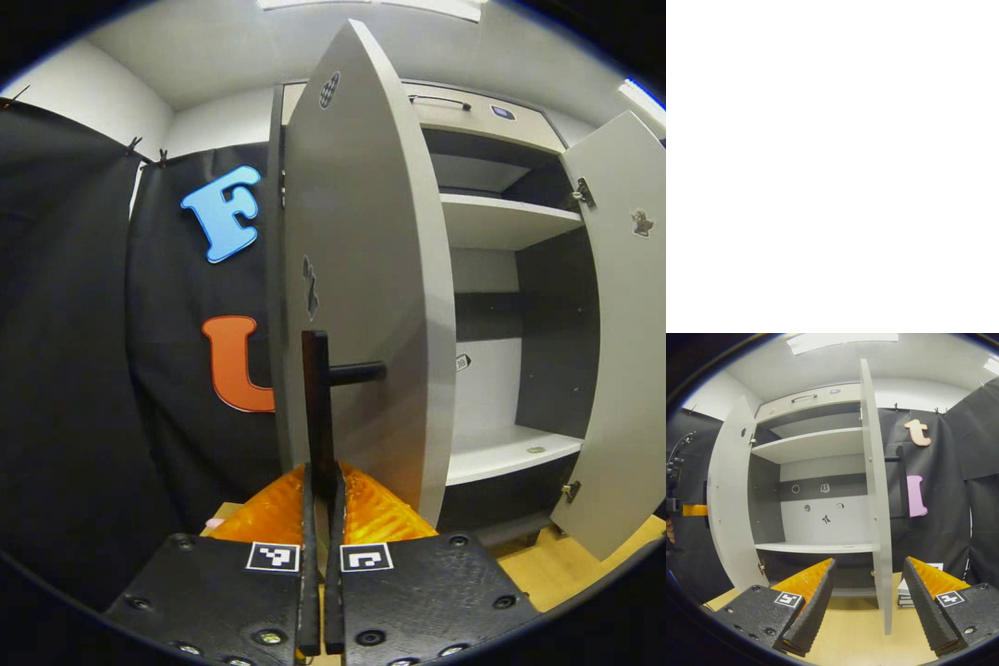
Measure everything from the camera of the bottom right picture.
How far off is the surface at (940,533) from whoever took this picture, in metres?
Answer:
Maybe 0.803m.
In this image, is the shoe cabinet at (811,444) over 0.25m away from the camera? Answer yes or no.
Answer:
yes
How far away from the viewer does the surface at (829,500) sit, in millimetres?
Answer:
About 766mm from the camera.
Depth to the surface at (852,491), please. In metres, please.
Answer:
Its depth is about 0.737m.
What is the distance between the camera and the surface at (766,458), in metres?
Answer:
Close to 0.661m.
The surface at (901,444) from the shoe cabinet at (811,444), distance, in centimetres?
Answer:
roughly 70.7cm
